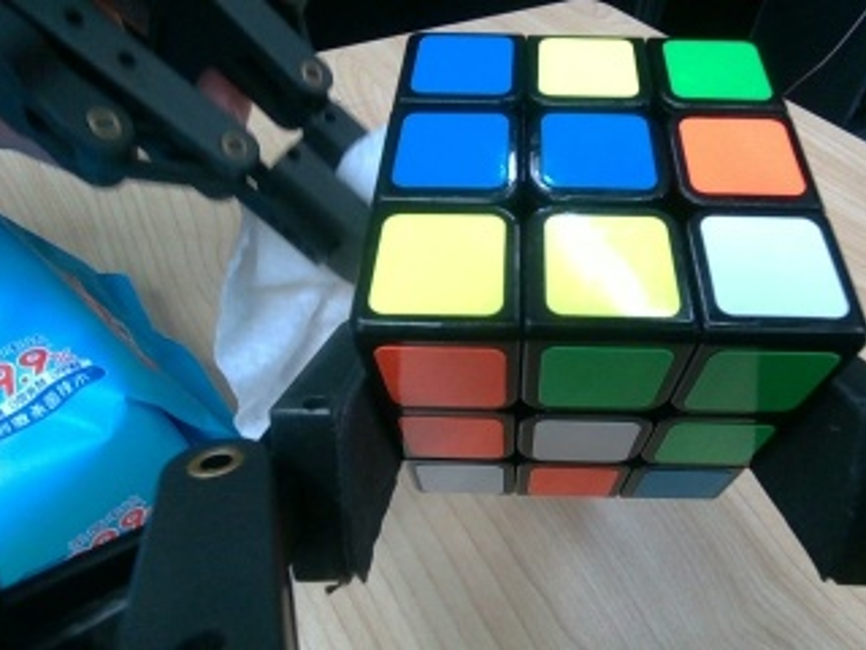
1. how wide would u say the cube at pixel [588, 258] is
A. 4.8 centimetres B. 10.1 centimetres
A
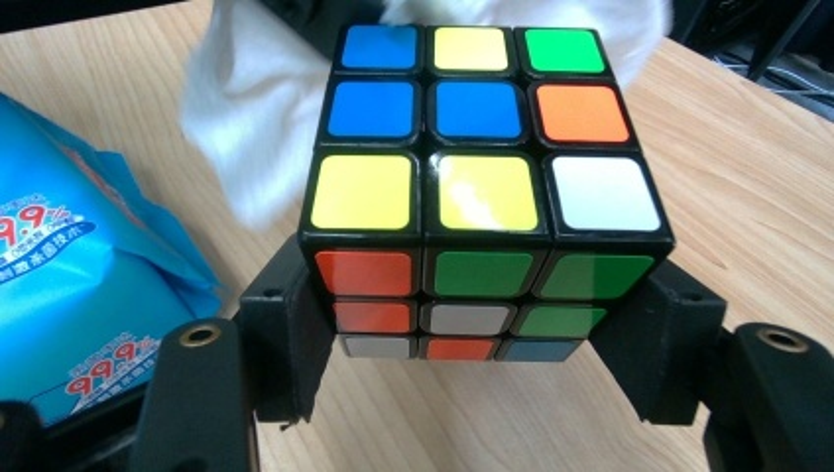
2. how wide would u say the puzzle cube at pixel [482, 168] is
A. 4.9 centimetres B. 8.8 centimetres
A
